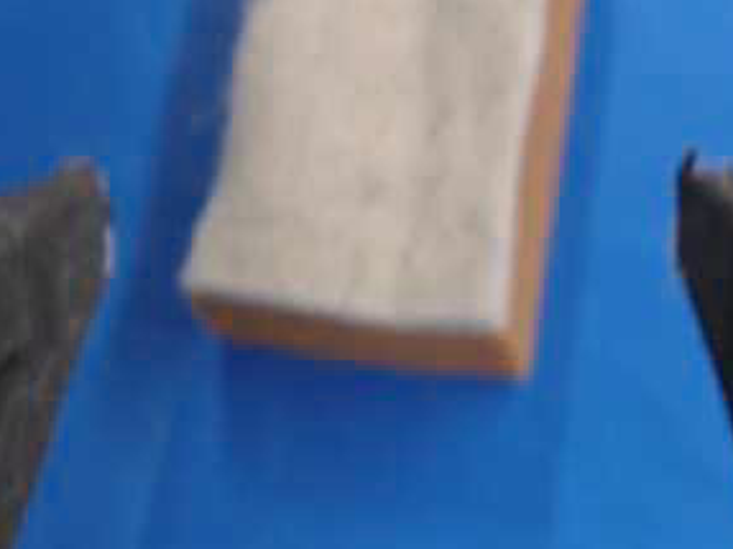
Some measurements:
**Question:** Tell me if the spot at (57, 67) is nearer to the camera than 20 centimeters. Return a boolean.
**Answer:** false

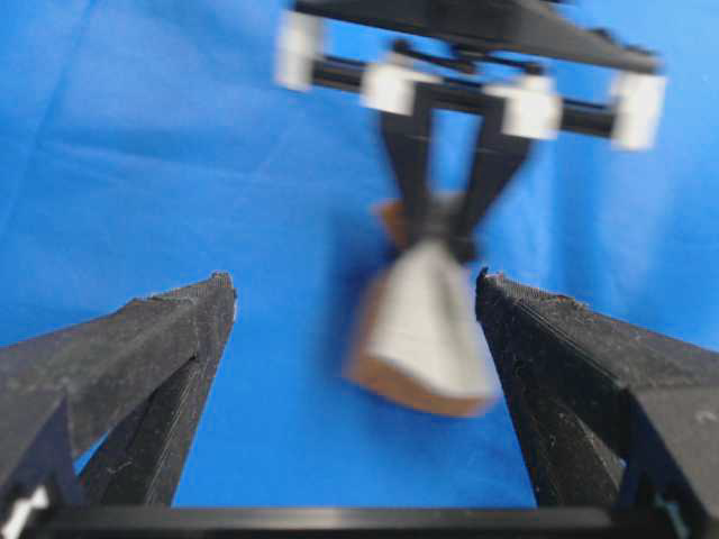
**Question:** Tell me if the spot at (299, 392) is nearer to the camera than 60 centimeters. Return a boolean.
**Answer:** true

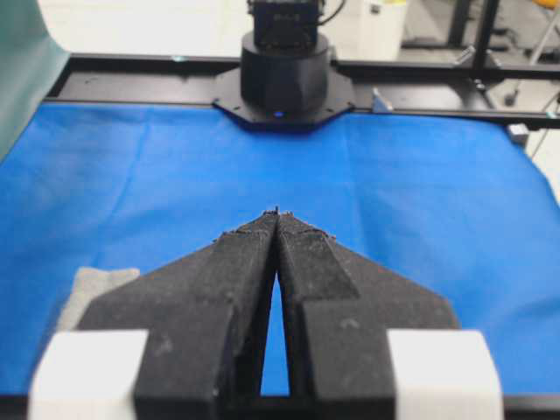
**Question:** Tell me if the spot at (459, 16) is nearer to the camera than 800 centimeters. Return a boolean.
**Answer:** true

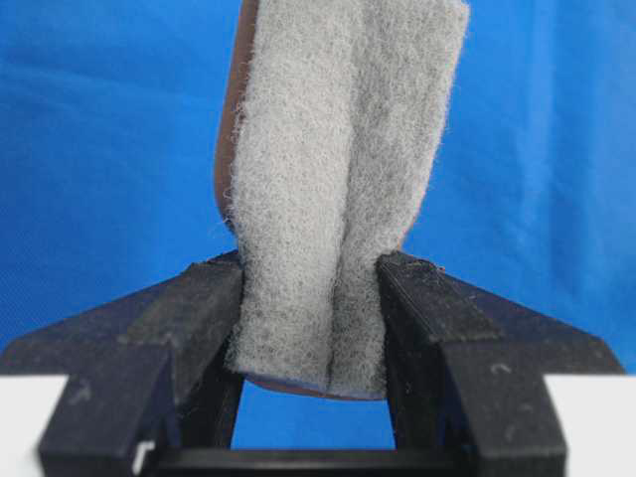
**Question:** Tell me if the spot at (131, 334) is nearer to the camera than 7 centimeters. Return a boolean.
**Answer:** false

